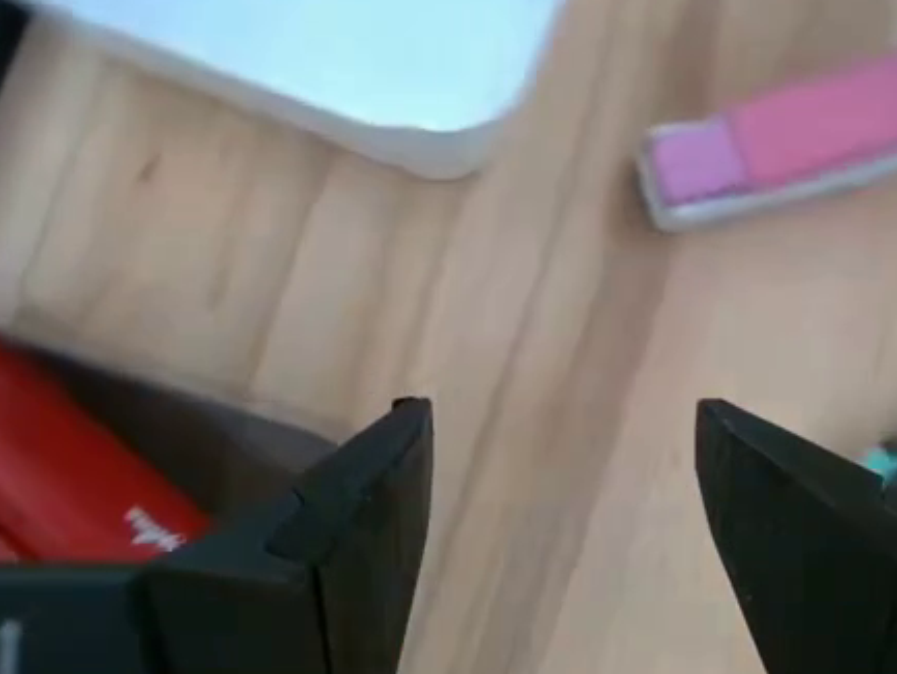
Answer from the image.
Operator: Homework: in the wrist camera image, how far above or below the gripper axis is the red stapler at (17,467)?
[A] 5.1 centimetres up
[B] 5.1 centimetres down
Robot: B
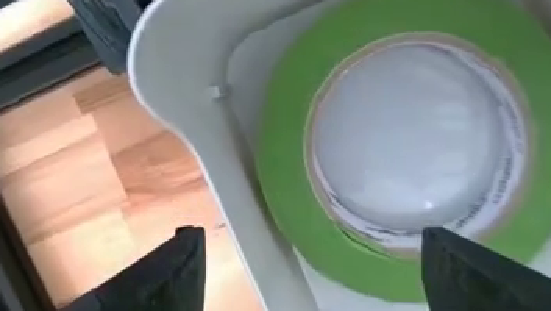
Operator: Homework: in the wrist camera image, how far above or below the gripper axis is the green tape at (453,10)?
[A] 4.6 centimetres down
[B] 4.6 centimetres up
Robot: B
